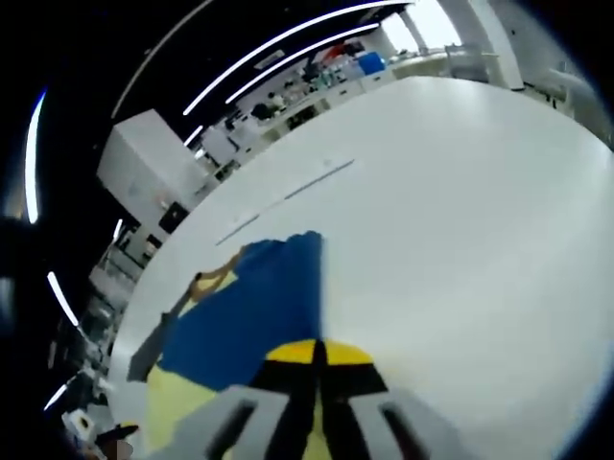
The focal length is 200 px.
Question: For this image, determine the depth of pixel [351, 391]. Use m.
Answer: 0.062 m

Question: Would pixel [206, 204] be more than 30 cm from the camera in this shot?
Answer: yes

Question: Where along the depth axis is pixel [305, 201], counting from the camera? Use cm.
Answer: 27.1 cm

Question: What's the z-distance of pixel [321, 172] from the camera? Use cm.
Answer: 30.6 cm

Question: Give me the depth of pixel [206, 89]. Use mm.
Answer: 3007 mm

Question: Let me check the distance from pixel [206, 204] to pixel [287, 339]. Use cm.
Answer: 83.0 cm

